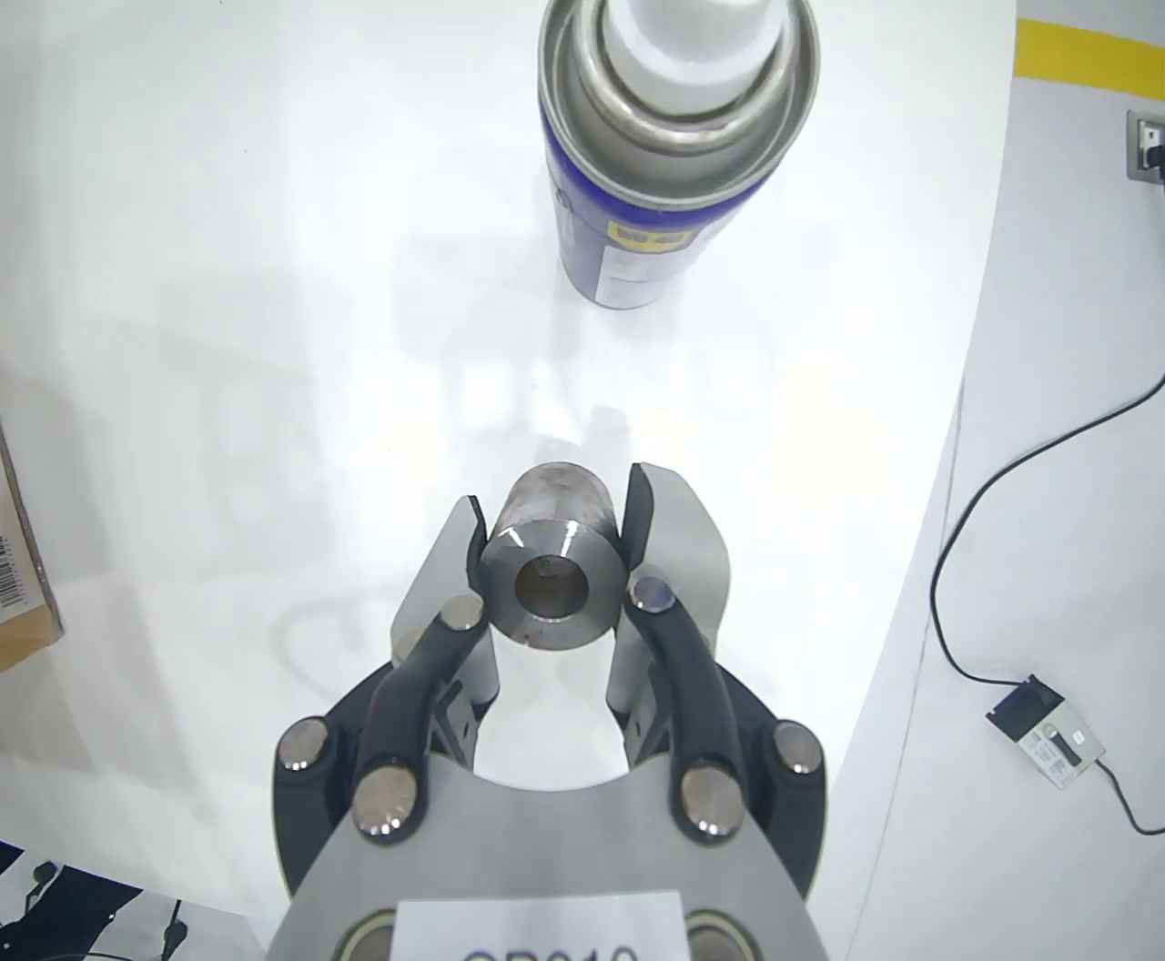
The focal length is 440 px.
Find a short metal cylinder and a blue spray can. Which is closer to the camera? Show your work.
Short metal cylinder: at (553, 583), depth ≈ 10.3 cm
Blue spray can: at (638, 208), depth ≈ 7.1 cm
Compare the depths: 7.1 < 10.3
Closer to the camera: blue spray can
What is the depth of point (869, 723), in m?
0.83
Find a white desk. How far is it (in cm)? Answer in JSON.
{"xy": [227, 273], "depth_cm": 16.1}
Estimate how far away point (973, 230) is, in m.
0.14
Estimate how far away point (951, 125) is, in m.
0.14
